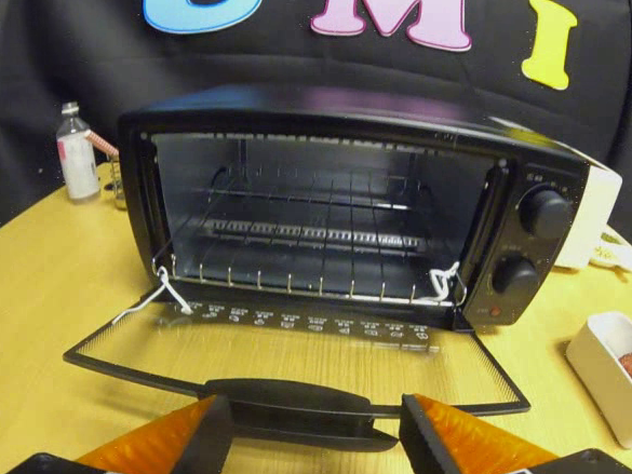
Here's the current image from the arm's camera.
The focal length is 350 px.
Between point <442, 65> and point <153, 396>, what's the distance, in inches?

~33.3 in

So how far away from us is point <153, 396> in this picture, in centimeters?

20.9 cm from the camera.

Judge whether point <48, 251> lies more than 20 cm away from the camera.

yes

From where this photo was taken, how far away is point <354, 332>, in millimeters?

Depth: 285 mm.

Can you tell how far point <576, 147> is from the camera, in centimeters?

Depth: 76.7 cm.

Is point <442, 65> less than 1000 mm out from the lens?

yes

